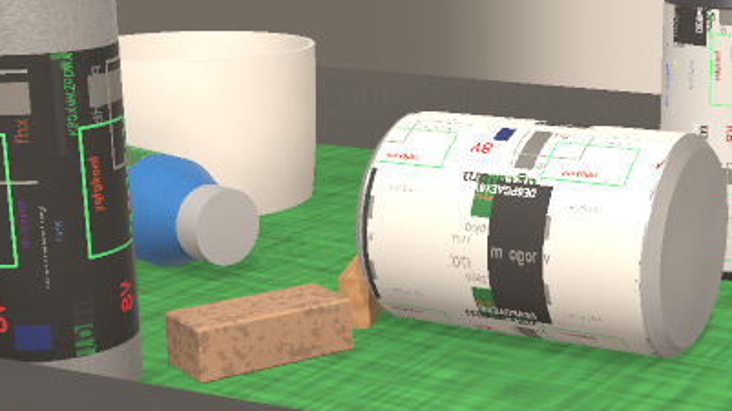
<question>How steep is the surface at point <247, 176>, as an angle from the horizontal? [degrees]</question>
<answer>Around 85°.</answer>
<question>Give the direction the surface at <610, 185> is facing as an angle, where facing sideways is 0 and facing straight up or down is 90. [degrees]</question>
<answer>Around 42°.</answer>
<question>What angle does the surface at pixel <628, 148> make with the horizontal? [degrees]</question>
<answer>Around 23°.</answer>
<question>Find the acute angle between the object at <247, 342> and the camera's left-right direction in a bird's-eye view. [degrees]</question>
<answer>Around 32°.</answer>
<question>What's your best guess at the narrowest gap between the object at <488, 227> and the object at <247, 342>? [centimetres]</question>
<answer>Around 1.1 centimetres.</answer>
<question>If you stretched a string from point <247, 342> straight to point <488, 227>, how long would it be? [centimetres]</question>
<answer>Around 8.6 centimetres.</answer>
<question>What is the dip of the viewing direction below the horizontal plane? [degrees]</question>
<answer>Around 13°.</answer>
